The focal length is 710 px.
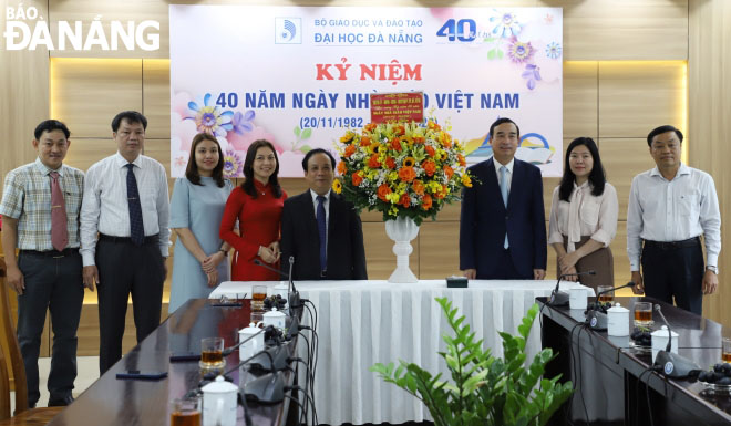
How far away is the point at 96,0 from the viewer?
5699mm

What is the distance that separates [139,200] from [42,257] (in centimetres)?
62

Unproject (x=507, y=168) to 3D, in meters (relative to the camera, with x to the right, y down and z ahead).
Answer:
(0.85, -0.26, 4.21)

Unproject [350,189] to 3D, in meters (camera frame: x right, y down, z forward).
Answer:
(-0.08, -0.12, 3.75)

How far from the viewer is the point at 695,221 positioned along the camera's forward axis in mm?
4273

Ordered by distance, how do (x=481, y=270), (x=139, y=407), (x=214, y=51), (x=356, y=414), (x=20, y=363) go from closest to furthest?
(x=139, y=407) < (x=20, y=363) < (x=356, y=414) < (x=481, y=270) < (x=214, y=51)

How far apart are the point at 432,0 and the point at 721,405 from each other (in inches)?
183

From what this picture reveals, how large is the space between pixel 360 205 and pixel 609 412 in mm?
1598

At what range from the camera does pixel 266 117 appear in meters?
5.65

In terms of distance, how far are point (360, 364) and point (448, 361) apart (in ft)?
7.16

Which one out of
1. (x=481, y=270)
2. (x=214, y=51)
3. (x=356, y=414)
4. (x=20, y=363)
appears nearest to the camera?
(x=20, y=363)

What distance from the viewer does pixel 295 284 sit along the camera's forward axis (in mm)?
3709

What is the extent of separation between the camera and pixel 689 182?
4312mm

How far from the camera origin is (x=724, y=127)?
18.9ft

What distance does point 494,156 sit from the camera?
428 cm

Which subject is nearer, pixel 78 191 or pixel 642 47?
pixel 78 191

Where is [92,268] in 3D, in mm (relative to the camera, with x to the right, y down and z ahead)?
(-1577, 320, 4078)

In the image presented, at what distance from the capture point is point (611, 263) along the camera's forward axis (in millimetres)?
4297

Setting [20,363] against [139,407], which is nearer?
[139,407]

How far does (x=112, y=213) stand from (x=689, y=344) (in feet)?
10.3

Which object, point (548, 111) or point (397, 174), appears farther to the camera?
point (548, 111)

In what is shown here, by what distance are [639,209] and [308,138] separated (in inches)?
101

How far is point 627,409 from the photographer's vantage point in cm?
257
